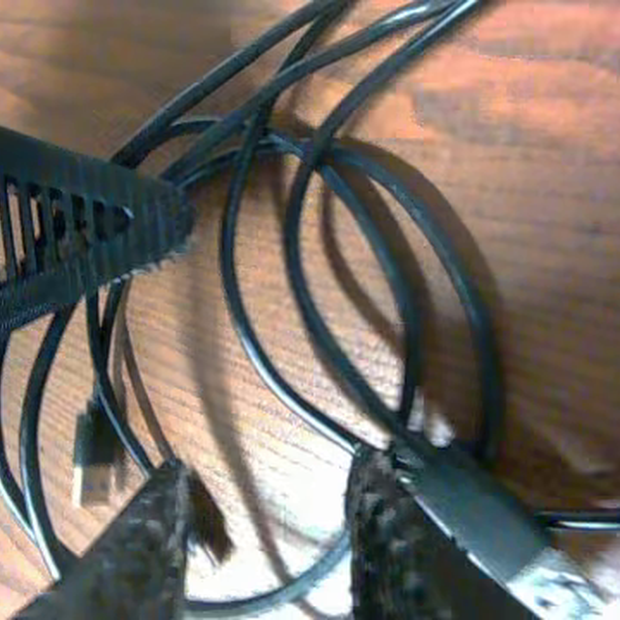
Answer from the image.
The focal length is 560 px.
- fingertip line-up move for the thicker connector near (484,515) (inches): right: 1.9 and down: 0.7
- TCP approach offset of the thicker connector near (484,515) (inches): 0.7
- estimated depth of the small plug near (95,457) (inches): 7.7
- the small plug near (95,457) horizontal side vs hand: left
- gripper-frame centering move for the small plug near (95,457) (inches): left: 2.2 and down: 2.3
